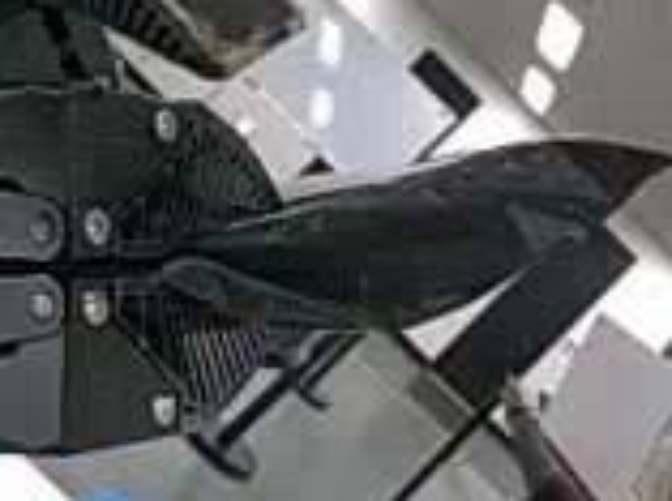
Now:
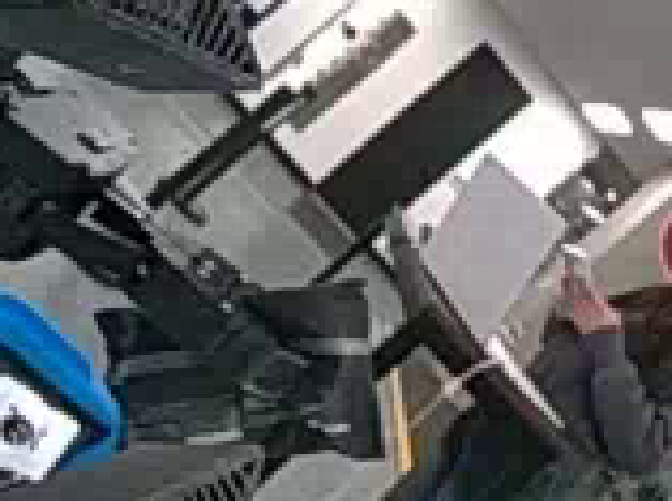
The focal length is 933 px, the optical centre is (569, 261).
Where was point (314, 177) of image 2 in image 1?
[430, 354]
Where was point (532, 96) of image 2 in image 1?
[637, 255]
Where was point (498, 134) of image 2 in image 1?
[607, 296]
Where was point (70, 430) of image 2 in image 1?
out of view
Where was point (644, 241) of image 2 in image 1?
out of view
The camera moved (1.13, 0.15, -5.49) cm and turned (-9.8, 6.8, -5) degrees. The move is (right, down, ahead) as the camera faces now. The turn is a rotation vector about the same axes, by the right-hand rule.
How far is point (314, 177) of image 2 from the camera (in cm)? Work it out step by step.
Same point in image 1: (430, 354)
Lens distortion: small
Corrected for the turn = (430, 354) rotated by (9.8, -6.8, 5) degrees = (314, 177)
Shift in x = 314 - 314 = 0 px, too small to triangulate
Estimated depth ~ 784.6 cm
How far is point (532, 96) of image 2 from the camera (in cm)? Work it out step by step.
Same point in image 1: (637, 255)
Lens distortion: small
Corrected for the turn = (637, 255) rotated by (9.8, -6.8, 5) degrees = (534, 95)
Shift in x = 534 - 532 = 2 px, too small to triangulate
Estimated depth ~ 812.8 cm
